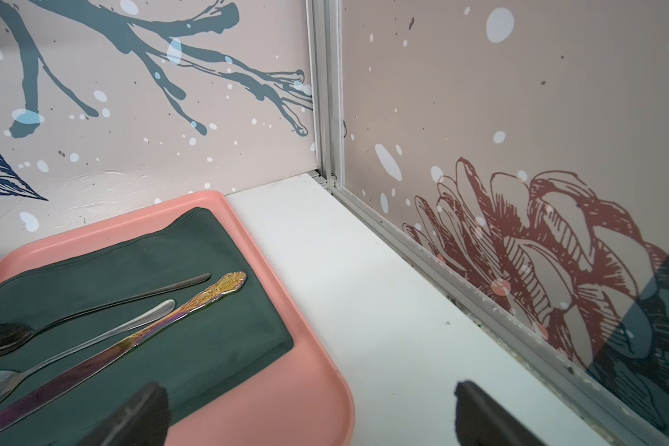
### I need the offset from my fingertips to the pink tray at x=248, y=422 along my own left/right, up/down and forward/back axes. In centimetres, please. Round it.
4 cm to the left, 11 cm down, 6 cm forward

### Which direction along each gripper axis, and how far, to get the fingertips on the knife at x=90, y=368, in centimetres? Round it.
17 cm to the left, 11 cm down, 10 cm forward

